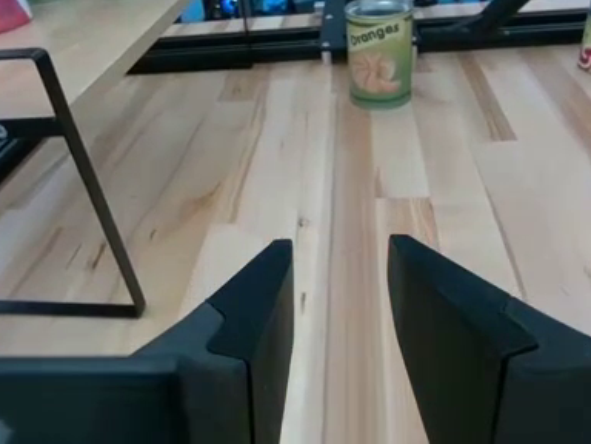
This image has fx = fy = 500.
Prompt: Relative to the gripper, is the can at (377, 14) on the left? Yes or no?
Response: no

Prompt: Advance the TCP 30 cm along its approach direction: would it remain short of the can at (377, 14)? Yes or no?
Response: yes

